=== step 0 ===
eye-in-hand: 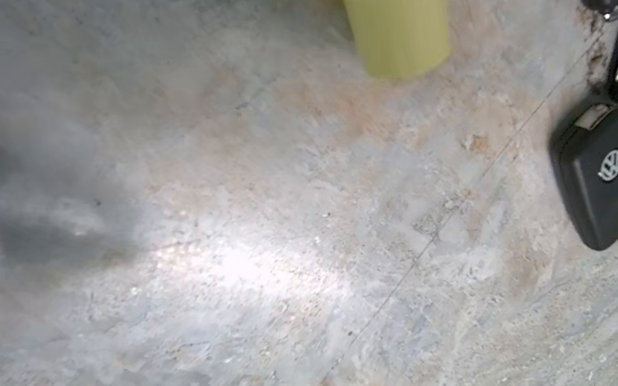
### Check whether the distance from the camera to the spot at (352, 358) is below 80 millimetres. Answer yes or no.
no

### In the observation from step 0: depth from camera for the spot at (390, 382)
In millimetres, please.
190

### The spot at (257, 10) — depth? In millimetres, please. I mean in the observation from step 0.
122

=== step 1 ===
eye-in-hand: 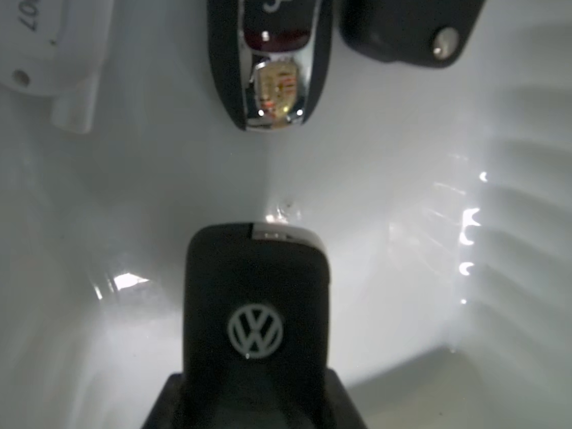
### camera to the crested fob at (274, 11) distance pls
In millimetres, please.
74

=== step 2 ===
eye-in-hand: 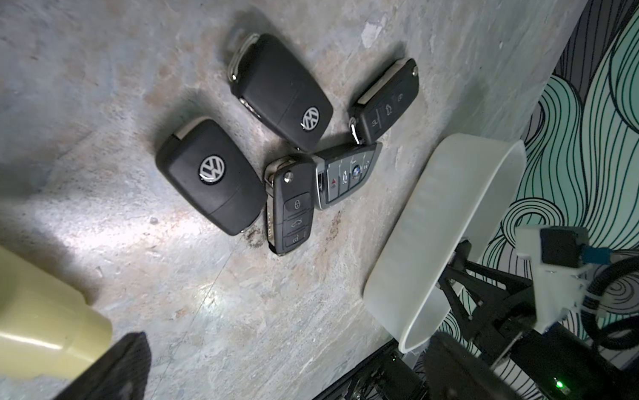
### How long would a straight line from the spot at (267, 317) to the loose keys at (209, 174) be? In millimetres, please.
152

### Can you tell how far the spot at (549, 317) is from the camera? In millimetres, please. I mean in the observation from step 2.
306

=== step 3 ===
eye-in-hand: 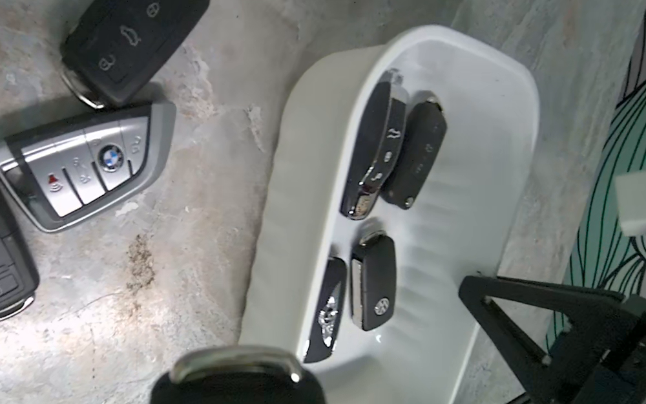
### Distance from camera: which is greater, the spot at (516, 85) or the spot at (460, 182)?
spot at (460, 182)

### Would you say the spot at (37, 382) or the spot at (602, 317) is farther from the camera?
spot at (602, 317)

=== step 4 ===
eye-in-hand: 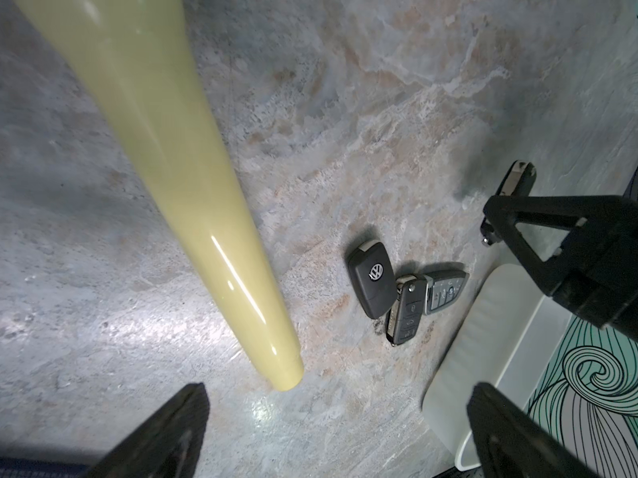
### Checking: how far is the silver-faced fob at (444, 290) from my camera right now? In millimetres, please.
260

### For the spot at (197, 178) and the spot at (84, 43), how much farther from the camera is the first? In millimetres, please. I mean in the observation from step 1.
30

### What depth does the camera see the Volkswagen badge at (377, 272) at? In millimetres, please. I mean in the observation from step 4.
198

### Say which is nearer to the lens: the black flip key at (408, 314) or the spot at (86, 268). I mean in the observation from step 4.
spot at (86, 268)

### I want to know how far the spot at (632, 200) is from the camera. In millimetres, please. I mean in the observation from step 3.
268

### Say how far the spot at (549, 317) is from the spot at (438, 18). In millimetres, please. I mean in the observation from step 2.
277

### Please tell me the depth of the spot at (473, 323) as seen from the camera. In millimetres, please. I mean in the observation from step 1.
151

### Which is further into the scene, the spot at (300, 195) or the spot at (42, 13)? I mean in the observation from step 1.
spot at (300, 195)

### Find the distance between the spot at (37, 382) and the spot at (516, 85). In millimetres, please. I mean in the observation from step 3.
287

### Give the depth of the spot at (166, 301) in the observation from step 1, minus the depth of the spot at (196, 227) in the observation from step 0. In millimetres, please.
-20

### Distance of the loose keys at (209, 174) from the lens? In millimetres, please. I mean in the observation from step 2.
125

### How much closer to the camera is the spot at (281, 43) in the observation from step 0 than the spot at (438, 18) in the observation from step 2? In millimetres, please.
110

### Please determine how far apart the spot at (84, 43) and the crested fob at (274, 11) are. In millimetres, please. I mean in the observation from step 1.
44

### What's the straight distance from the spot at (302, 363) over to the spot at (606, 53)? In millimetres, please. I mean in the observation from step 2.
734

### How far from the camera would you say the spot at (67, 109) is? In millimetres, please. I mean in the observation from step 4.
110

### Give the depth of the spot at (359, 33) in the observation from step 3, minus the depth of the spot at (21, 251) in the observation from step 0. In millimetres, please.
144

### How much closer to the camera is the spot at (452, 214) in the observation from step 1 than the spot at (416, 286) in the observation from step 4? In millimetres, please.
101

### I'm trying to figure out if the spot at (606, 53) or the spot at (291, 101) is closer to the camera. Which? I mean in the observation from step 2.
spot at (291, 101)

